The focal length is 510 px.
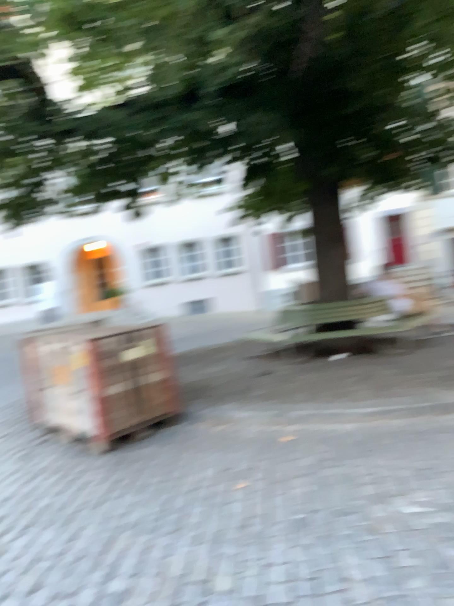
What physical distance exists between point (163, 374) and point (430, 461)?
88.3 inches

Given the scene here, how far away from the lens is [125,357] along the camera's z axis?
14.3ft

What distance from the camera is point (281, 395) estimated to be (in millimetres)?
4953

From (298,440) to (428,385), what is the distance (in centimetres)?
155

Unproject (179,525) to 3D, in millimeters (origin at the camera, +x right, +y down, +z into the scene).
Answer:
(-251, 1244, 2766)

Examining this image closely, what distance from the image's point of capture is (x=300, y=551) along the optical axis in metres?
2.37

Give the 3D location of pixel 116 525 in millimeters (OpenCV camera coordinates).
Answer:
(-618, 1285, 2857)

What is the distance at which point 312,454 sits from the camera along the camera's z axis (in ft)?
11.5

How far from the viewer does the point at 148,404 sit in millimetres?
4363

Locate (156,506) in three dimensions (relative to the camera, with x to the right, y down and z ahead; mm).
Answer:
(-417, 1252, 3035)

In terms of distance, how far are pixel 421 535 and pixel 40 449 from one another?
3224 mm

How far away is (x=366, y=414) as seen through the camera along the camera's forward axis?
4152 millimetres

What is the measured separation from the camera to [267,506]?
113 inches

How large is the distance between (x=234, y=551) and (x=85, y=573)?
2.32ft

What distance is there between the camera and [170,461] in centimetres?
373

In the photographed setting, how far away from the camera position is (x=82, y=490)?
3.43 m

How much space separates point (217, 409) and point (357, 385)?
137 centimetres
